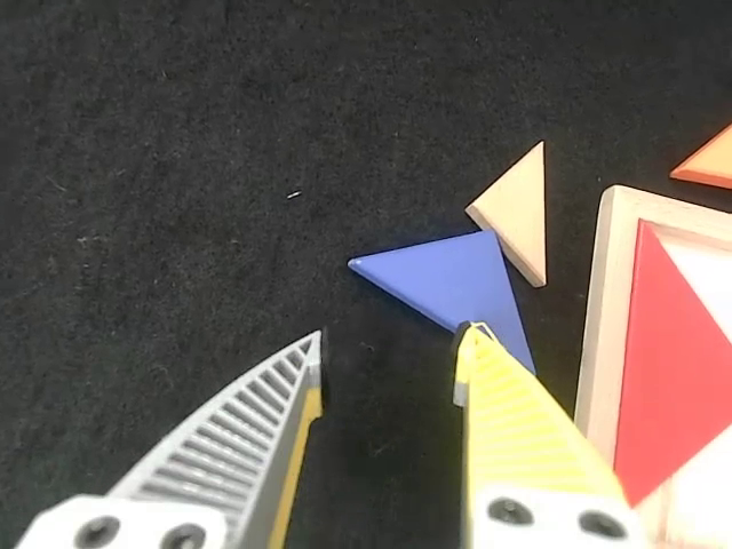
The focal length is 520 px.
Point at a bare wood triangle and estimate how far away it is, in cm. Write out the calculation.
Location: (516, 214)
Edges: (468, 215), (545, 214)
Span in pixels = sqrt((545 - 468)**2 + (215 - 214)**2) = 77 px
Real span ~ 2.5 cm
Depth = focal length * real span / span in pixels = 520 * 2.5 / 77 = 16.9 cm
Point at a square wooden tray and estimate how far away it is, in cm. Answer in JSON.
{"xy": [601, 309], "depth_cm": 16.9}
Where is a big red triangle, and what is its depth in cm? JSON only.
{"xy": [674, 355], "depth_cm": 16.6}
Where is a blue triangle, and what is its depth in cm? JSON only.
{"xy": [451, 281], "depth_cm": 16.0}
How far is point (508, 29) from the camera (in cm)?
18.9
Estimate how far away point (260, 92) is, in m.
0.171
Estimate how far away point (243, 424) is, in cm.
9.9
